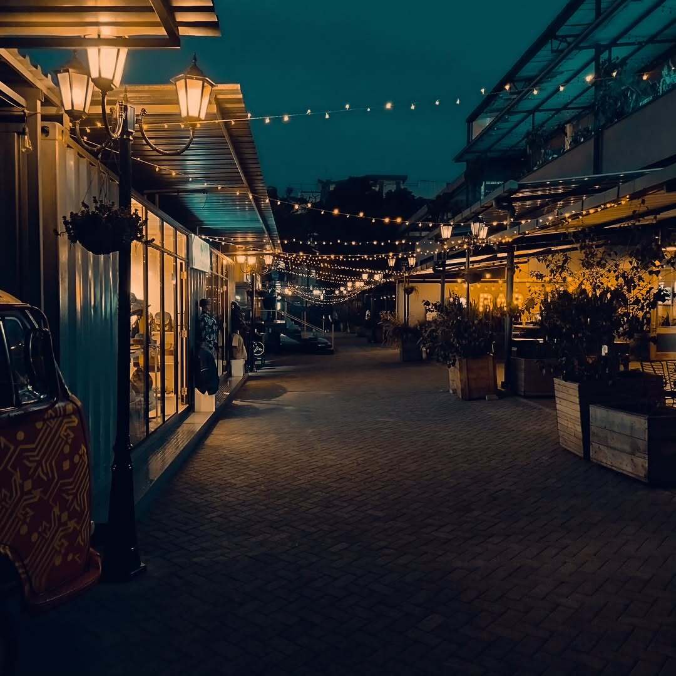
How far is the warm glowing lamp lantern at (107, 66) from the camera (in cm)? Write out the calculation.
Edge pixels: (106, 46), (106, 92)
True size ≈ 33.5 cm
Apparent size = 92 - 46 = 46 px
Focal length ≈ 650 px
Distance = focal length × true size / apparent size = 650 × 33.5 / 46 = 473.4 cm
